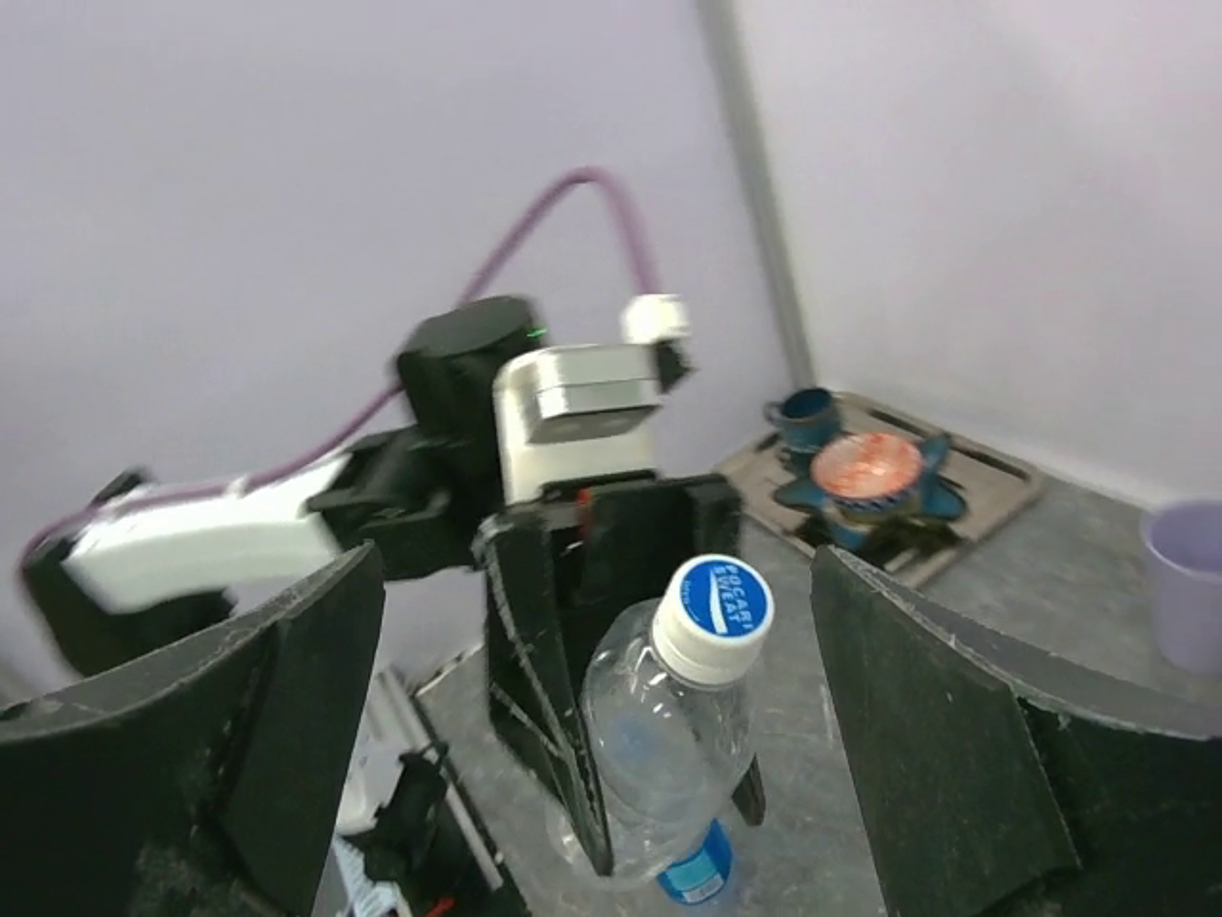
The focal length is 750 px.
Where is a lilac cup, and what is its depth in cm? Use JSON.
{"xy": [1180, 535], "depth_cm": 59.5}
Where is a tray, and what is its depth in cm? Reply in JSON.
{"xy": [995, 482], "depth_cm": 84.3}
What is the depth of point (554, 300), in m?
0.909
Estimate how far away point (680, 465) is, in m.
1.093
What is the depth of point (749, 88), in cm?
92.8
